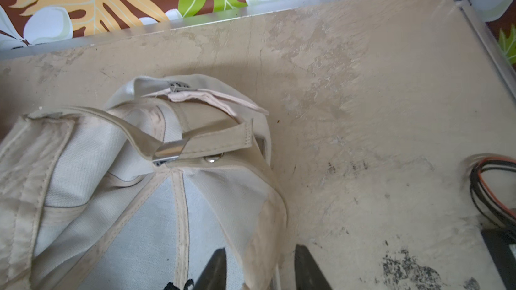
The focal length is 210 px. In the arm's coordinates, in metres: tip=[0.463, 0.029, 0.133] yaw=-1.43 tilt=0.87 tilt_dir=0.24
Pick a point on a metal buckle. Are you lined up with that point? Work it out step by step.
Metal buckle: pixel (168, 151)
Spot straight below the gripper: (272, 247)
Gap right in the image ~ -0.059 m
Gap up in the image ~ 0.055 m
Image right, in the arm's axes = (cos(yaw), sin(yaw)) = (cos(-1.43), sin(-1.43)) = (0.140, -0.990)
Image up, in the arm's axes = (-sin(yaw), cos(yaw)) = (0.990, 0.140)
Move = gap right * image right + gap up * image up = -0.059 * (0.140, -0.990) + 0.055 * (0.990, 0.140) = (0.046, 0.066) m
Target = tip + move = (0.463, 0.029) + (0.046, 0.066) = (0.509, 0.095) m
Distance to move = sqrt(0.046**2 + 0.066**2) = 0.080 m
Lined up (within 0.02 m)? 0.080 >= 0.02, so no
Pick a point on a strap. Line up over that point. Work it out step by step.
Strap: pixel (216, 142)
Spot straight below the gripper: (272, 247)
Gap right in the image ~ -0.026 m
Gap up in the image ~ 0.056 m
Image right, in the arm's axes = (cos(yaw), sin(yaw)) = (cos(-1.43), sin(-1.43)) = (0.140, -0.990)
Image up, in the arm's axes = (-sin(yaw), cos(yaw)) = (0.990, 0.140)
Move = gap right * image right + gap up * image up = -0.026 * (0.140, -0.990) + 0.056 * (0.990, 0.140) = (0.052, 0.034) m
Target = tip + move = (0.463, 0.029) + (0.052, 0.034) = (0.515, 0.063) m
Distance to move = sqrt(0.052**2 + 0.034**2) = 0.062 m
Lined up already (within 0.02 m)? 0.062 >= 0.02, so no
